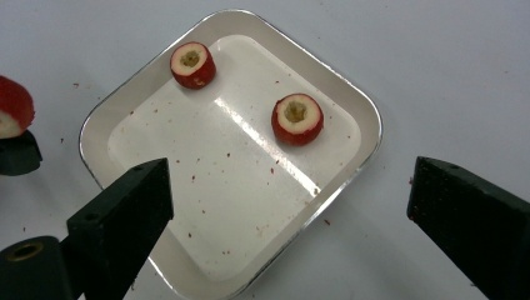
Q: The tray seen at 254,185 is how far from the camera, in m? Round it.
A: 0.16 meters
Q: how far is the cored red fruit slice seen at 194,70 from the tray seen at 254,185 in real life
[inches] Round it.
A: 3 inches
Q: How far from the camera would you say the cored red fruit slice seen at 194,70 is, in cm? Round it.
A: 18 centimeters
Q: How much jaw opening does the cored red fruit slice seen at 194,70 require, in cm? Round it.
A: 3 centimeters
